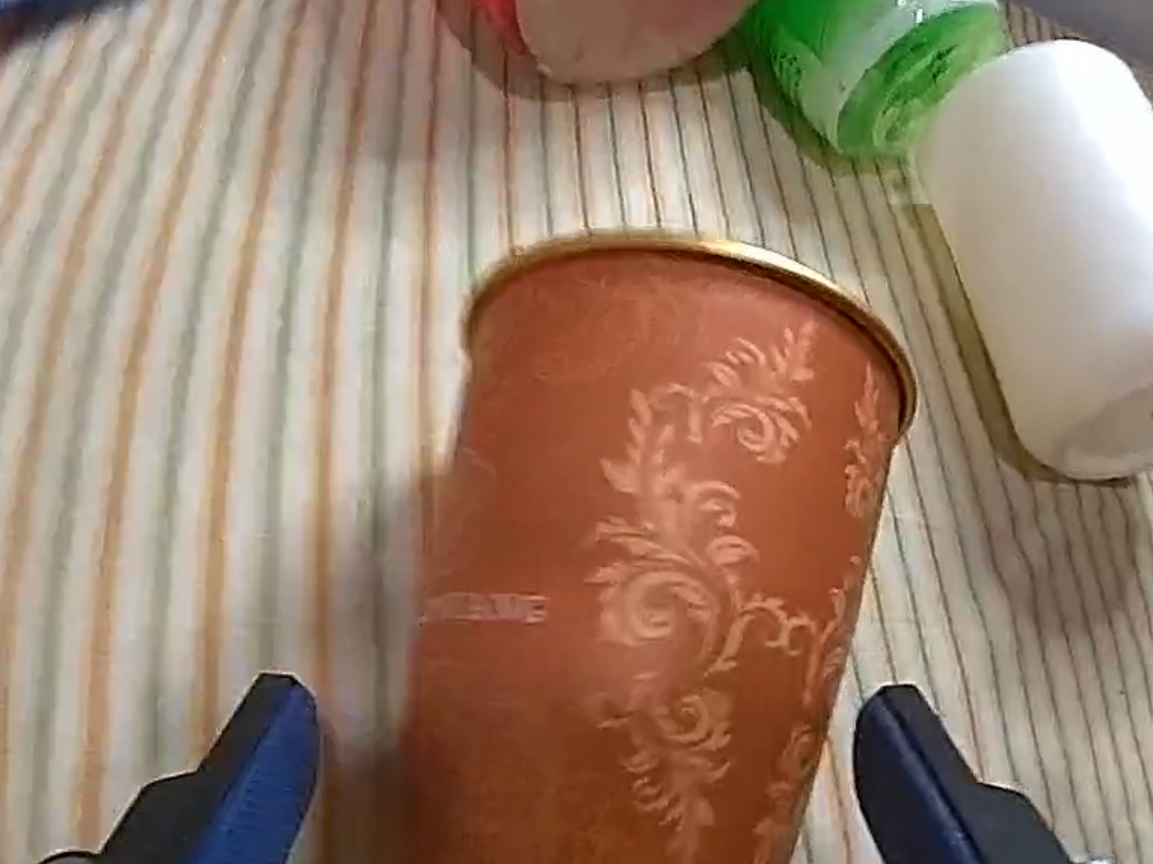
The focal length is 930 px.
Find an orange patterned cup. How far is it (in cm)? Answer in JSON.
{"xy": [660, 501], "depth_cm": 10.7}
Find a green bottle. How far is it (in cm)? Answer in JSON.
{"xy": [870, 24], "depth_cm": 21.1}
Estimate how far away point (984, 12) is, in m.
0.211
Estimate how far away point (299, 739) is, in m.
0.108
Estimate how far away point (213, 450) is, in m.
0.158
